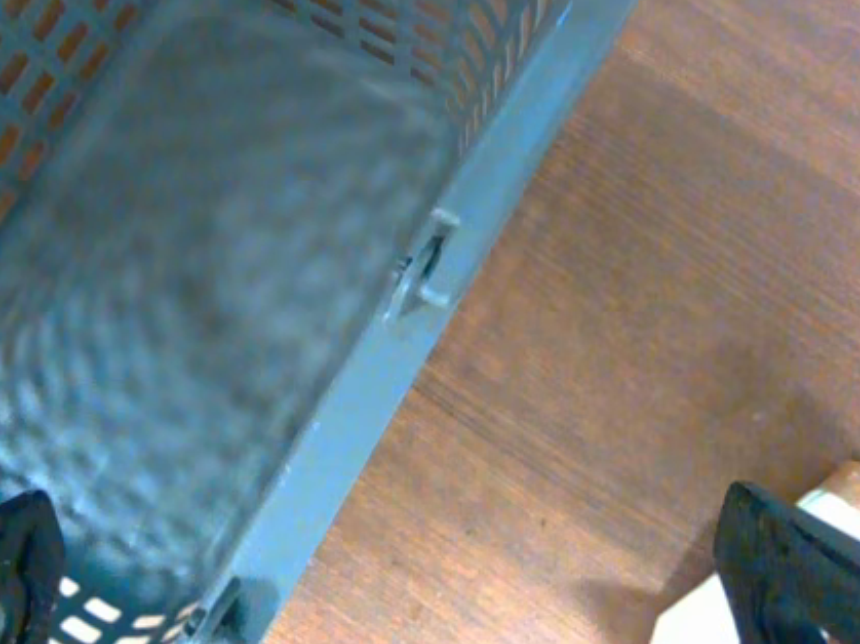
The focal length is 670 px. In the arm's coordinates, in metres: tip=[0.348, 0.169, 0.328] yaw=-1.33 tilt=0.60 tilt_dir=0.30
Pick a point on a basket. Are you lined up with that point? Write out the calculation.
Basket: pixel (138, 144)
Going straight down, the gripper lands at: (417, 417)
Offset right in the image ~ -0.177 m
Offset up in the image ~ 0.171 m
Image right, in the arm's axes = (cos(yaw), sin(yaw)) = (cos(-1.33), sin(-1.33)) = (0.238, -0.971)
Image up, in the arm's axes = (-sin(yaw), cos(yaw)) = (0.971, 0.238)
Move = offset right * image right + offset up * image up = -0.177 * (0.238, -0.971) + 0.171 * (0.971, 0.238) = (0.124, 0.213) m
Goal = tip + move = (0.348, 0.169) + (0.124, 0.213) = (0.472, 0.382) m
Distance to move = sqrt(0.124**2 + 0.213**2) = 0.246 m
Lined up (within 0.02 m)? 0.246 >= 0.02, so no
